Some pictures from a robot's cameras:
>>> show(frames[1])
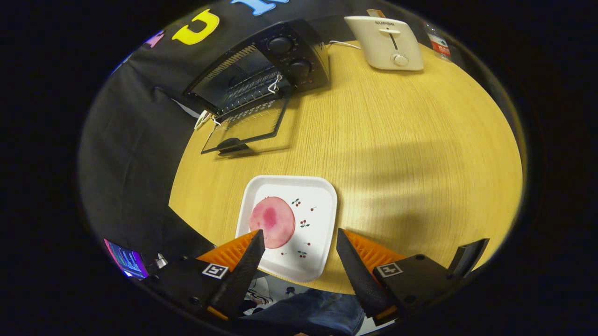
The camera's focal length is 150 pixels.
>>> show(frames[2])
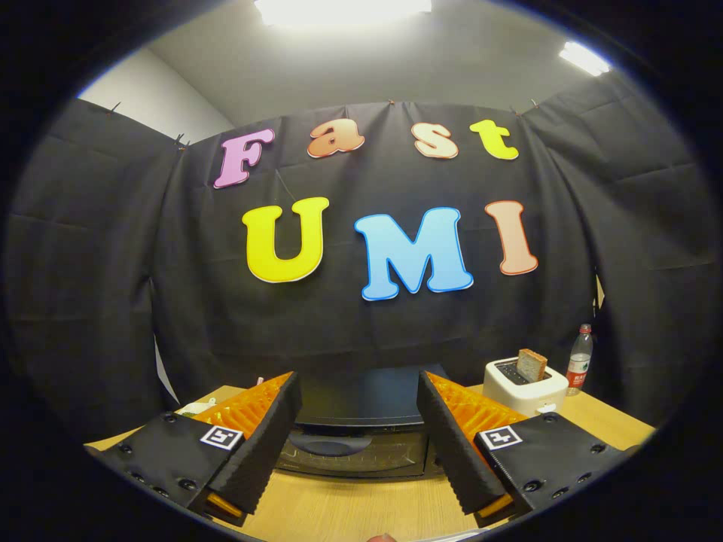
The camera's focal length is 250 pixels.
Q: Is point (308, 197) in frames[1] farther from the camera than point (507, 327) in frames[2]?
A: No.
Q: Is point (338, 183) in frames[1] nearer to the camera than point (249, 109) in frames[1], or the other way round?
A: Point (338, 183) in frames[1].
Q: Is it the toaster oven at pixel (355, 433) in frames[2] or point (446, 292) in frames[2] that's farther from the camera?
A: Point (446, 292) in frames[2].
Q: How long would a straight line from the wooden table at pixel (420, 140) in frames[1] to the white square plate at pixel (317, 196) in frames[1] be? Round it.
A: About 16 cm.
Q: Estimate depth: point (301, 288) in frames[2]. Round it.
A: About 78 cm.
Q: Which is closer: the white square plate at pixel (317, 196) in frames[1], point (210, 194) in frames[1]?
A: The white square plate at pixel (317, 196) in frames[1].
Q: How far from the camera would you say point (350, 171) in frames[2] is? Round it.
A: About 85 cm.
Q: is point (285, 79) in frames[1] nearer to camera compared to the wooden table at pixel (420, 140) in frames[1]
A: No.
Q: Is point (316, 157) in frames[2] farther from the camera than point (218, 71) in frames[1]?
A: Yes.
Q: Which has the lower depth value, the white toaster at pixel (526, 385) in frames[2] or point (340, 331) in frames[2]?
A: The white toaster at pixel (526, 385) in frames[2].
